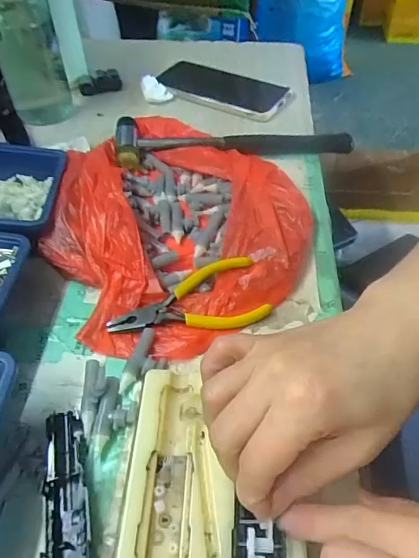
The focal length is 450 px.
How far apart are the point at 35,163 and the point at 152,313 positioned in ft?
0.624

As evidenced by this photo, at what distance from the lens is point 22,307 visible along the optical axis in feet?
1.091

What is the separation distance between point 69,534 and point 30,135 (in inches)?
16.27

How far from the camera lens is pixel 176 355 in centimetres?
30.0

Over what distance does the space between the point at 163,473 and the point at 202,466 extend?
2.2 centimetres

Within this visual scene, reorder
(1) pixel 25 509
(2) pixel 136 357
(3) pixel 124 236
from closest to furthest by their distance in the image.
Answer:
(1) pixel 25 509 → (2) pixel 136 357 → (3) pixel 124 236

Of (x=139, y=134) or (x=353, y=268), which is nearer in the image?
(x=139, y=134)

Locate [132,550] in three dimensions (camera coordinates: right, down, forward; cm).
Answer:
(-3.7, 12.8, 21.2)

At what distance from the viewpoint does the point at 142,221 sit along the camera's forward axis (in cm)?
37.9

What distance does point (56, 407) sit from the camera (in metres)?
0.278

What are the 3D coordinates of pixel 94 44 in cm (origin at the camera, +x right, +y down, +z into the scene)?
(-16.9, -34.3, 65.8)

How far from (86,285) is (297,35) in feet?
5.639

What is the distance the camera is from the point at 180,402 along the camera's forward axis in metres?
0.266

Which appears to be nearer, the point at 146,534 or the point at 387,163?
the point at 146,534

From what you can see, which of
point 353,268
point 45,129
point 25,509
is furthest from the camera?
point 353,268

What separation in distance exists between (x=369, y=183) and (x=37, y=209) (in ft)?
2.630

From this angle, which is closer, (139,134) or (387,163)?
(139,134)

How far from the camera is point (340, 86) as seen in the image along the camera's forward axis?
2014mm

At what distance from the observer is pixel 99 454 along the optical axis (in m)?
0.255

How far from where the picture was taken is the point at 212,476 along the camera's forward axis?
9.19 inches

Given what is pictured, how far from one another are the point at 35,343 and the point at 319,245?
0.763 ft

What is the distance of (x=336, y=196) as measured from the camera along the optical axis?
1.017 meters

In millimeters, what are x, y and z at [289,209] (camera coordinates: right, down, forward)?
(67, -58, 371)
